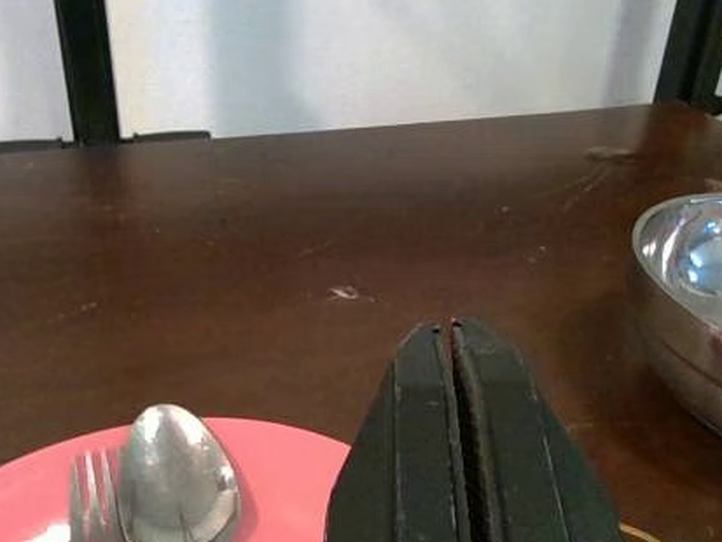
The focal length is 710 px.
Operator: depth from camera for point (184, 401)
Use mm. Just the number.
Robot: 315
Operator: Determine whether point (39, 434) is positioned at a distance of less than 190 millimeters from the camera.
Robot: no
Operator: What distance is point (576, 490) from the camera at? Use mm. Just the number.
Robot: 73
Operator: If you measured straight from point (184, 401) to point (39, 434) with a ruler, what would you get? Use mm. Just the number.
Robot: 60
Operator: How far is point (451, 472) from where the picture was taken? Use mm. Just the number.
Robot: 74
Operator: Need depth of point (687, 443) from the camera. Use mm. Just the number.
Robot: 299
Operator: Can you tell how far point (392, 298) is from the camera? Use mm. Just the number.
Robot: 394
